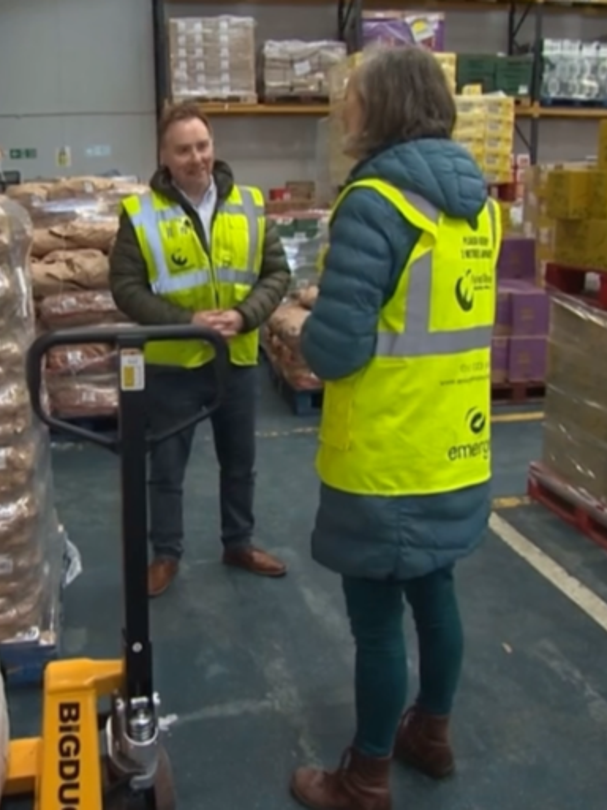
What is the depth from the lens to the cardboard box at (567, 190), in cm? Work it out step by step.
Opposite edges: (570, 168), (570, 218)
Actual size across the view ≈ 22.4 cm
Apparent size = 218 − 168 = 50 px
Focal length ≈ 910 px
Depth = focal length × actual size ÷ apparent size = 910 × 22.4 ÷ 50 = 407.7 cm
